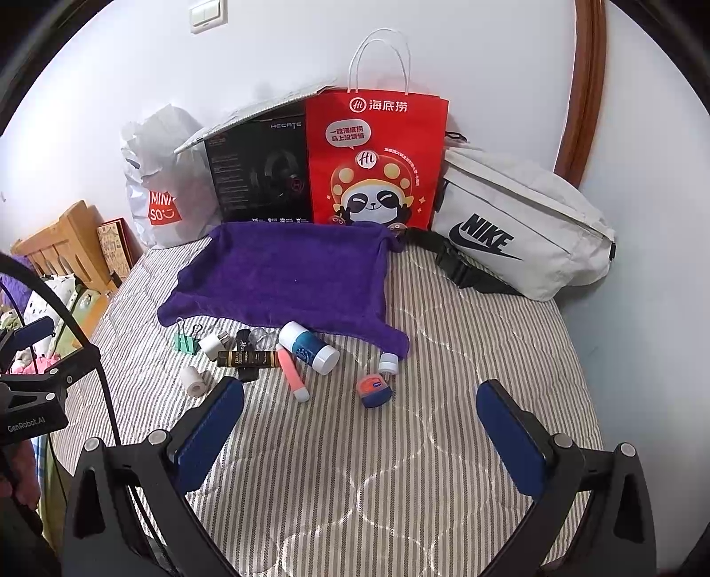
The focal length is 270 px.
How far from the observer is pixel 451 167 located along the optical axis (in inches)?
16.56

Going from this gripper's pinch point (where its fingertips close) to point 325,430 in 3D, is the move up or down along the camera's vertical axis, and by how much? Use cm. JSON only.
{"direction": "down", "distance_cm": 10.9}

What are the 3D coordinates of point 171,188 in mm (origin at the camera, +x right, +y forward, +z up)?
(-358, 391, 212)

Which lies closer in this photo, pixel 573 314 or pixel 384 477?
pixel 384 477

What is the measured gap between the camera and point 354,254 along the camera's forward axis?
1.576 feet

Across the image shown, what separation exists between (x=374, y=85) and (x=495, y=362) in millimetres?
521

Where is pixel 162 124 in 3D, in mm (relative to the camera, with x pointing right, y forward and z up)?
(-402, 352, 356)

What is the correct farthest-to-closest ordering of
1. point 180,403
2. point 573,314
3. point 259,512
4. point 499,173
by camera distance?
point 573,314, point 499,173, point 180,403, point 259,512

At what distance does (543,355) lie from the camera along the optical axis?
1.134 feet

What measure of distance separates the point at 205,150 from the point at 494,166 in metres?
0.57

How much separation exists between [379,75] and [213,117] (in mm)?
372

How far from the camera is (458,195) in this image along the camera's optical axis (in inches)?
17.04

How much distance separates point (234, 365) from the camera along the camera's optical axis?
0.31 meters

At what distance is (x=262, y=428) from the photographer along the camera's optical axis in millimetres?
278

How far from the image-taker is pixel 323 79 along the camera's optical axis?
39.3 centimetres

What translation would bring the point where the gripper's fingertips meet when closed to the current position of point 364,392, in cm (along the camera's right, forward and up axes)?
(0.3, 16.9, -6.7)

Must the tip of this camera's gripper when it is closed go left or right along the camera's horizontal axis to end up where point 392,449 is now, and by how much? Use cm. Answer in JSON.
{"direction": "right", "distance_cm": 3.4}

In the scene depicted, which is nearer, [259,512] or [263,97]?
[259,512]

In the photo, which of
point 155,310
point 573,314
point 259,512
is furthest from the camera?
point 573,314

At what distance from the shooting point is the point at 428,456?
26.1 cm

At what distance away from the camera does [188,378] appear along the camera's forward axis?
0.941 feet

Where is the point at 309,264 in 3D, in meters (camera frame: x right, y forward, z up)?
(-0.088, 0.464, 0.064)

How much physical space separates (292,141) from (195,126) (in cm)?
29.8

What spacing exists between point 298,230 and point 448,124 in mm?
374

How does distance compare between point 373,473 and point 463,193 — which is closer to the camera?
point 373,473

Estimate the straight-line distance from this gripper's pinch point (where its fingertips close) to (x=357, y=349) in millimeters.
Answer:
229

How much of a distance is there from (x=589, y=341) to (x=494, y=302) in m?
0.29
